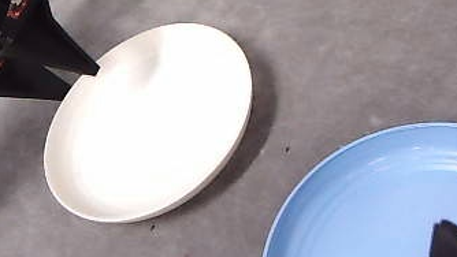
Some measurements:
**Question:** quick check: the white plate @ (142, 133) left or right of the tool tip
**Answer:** Left.

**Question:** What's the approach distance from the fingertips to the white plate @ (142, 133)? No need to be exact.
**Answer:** 384 millimetres.

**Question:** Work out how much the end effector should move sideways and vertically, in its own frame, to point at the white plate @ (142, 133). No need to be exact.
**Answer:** Left: 53 millimetres and down: 155 millimetres.

